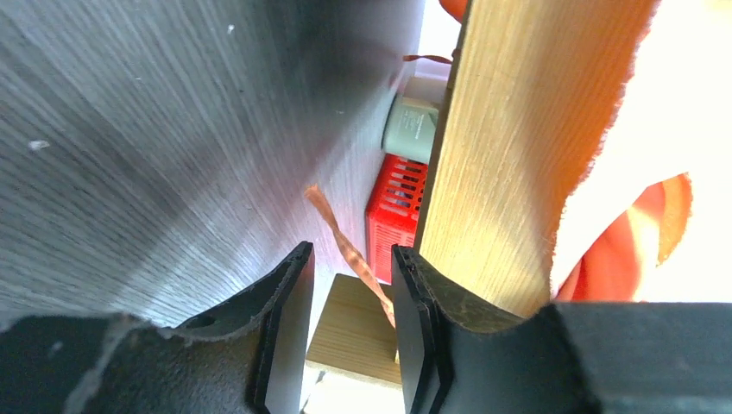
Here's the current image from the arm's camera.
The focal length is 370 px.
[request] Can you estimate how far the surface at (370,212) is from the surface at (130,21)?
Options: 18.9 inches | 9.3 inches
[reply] 18.9 inches
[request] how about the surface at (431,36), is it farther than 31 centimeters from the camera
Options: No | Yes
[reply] Yes
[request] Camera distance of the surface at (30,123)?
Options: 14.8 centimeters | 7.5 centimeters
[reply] 7.5 centimeters
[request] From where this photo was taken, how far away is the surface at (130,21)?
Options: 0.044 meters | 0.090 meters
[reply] 0.090 meters
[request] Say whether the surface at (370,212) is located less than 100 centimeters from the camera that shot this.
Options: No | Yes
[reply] Yes
